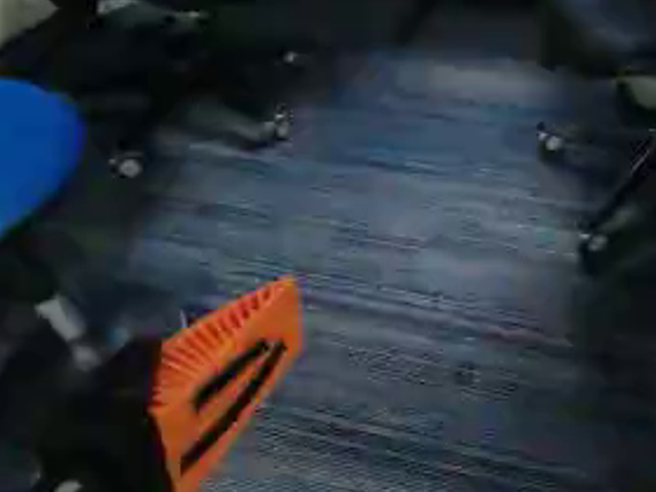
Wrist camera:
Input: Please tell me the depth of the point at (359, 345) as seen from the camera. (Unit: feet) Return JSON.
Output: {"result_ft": 4}
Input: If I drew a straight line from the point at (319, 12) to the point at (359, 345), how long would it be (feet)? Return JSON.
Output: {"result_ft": 5}
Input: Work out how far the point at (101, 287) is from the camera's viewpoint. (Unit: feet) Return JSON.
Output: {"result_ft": 5}
